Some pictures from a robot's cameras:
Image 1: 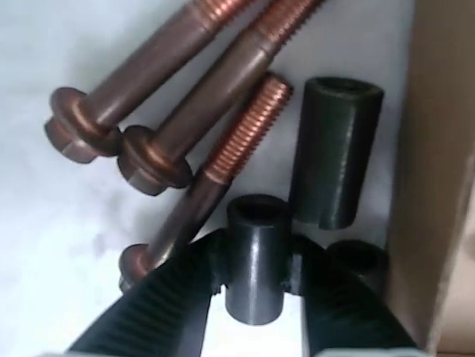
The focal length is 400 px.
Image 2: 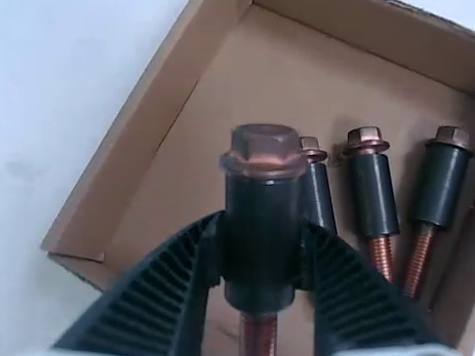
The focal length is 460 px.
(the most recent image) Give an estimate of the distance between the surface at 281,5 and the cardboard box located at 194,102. 69mm
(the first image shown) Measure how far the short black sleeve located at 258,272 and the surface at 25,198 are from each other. 79mm
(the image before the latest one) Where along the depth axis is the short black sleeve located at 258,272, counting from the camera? 115mm
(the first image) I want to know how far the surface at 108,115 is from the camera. 105mm
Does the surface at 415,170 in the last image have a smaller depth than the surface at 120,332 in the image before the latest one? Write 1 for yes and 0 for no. 0
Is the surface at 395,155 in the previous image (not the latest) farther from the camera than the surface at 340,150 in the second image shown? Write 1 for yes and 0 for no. 0
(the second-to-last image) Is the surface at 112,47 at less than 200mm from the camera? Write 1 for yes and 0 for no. 1
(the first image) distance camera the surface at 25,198 132mm
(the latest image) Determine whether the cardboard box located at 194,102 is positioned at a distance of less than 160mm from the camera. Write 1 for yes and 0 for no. 0
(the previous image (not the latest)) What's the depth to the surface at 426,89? 96mm
